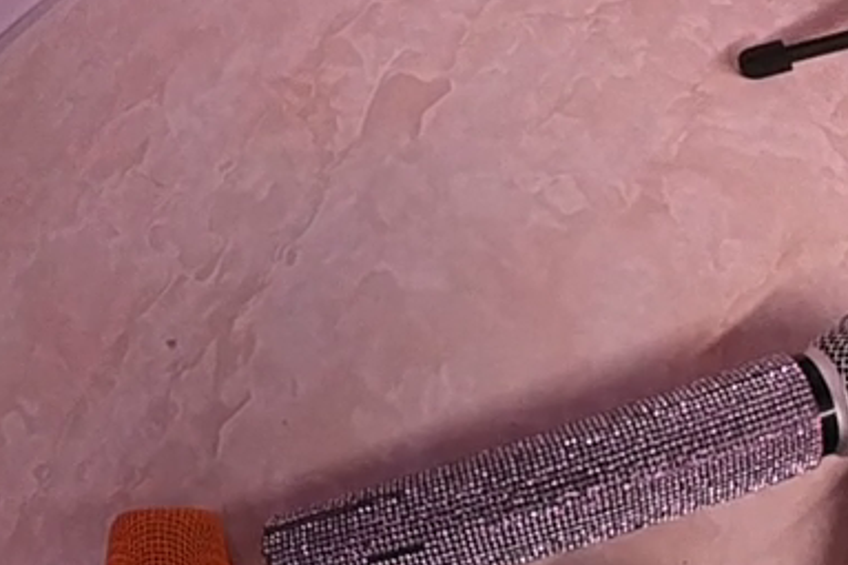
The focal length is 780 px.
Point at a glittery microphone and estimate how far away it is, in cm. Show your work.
Position in the image: (742, 430)
Endpoints: (590, 418), (628, 531)
Size in the image = √((628 - 590)² + (531 - 418)²) = 119 px
Actual size ≈ 3.7 cm
Depth = focal length · actual size / size in the image = 780 · 3.7 / 119 = 24.3 cm
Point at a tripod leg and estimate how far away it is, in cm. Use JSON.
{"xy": [771, 58], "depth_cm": 29.1}
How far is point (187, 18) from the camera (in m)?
0.333
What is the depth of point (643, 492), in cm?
23.2
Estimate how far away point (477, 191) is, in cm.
29.8
